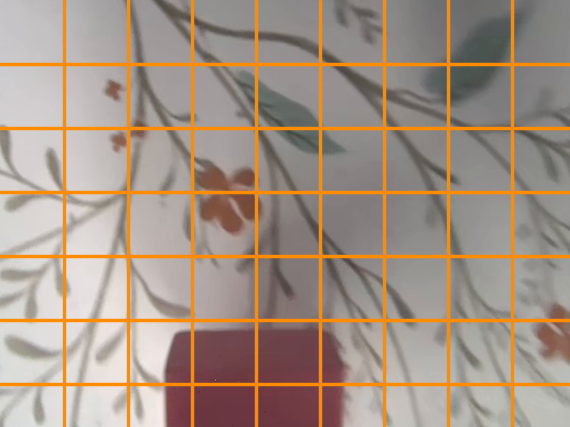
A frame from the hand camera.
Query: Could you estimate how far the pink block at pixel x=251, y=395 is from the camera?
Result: 78 millimeters
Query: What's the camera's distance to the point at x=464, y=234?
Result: 127 millimeters
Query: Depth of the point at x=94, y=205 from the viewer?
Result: 114 millimeters
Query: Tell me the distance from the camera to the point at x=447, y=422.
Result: 134 millimeters
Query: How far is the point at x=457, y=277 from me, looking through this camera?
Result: 128 millimeters
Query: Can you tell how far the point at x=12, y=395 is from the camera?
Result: 118 millimeters
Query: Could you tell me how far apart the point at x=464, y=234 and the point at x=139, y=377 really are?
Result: 86 millimeters
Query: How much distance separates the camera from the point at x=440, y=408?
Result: 133 millimeters
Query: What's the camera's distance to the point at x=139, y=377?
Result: 121 millimeters
